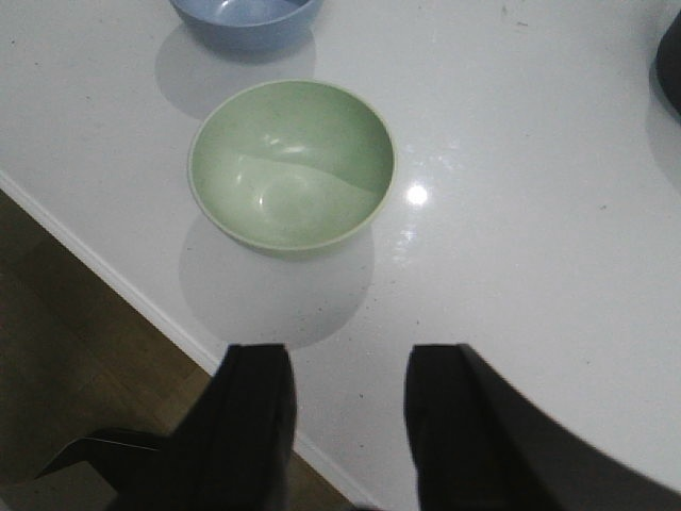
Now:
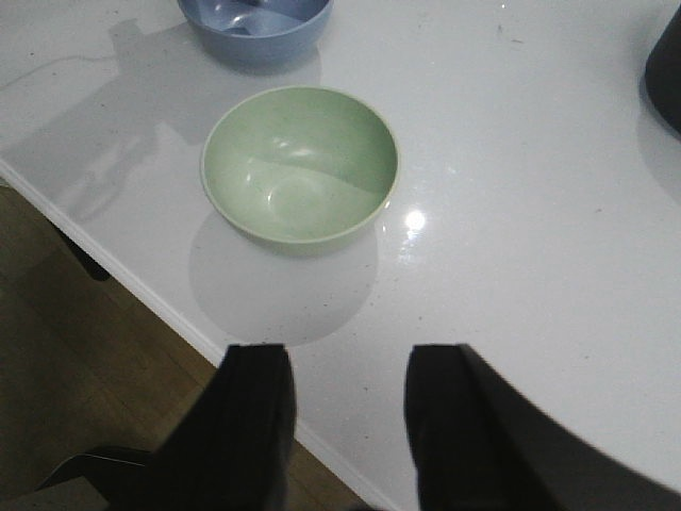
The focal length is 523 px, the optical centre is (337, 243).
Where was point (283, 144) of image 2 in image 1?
[275, 140]
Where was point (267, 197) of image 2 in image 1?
[259, 197]
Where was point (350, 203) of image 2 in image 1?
[346, 202]
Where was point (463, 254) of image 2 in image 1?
[462, 255]
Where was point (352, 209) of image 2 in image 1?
[348, 208]
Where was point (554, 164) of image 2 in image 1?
[559, 157]
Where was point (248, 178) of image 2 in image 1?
[239, 177]
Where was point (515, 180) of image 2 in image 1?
[517, 175]
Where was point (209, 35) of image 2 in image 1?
[196, 22]
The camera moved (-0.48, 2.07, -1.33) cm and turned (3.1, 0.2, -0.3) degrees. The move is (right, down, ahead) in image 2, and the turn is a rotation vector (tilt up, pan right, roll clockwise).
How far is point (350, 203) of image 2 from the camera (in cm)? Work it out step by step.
Same point in image 1: (346, 202)
Lens distortion: small
With the camera's turn undone = (346, 202) rotated by (-3.1, -0.2, 0.3) degrees = (344, 230)
Disparity in y = 230 - 203 = 27 px
Pixels from centre = 230 - 243 = -13 px
Depth = (focal length × move down - pixels from centre × move ahead) / disparity = (523 × 2.07 - (-13) × (-1.33)) / 27 = (1082.61 - 17.29) / 27 = 1065.32 / 27 = 39.5 cm
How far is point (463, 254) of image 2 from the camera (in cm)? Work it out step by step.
Same point in image 1: (462, 255)
Lens distortion: small
With the camera's turn undone = (462, 255) rotated by (-3.1, -0.2, 0.3) degrees = (460, 284)
Disparity in y = 284 - 254 = 30 px
Pixels from centre = 284 - 243 = 41 px
Depth = (focal length × move down - pixels from centre × move ahead) / disparity = (523 × 2.07 - 41 × (-1.33)) / 30 = (1082.61 - (-54.53)) / 30 = 1137.14 / 30 = 37.9 cm
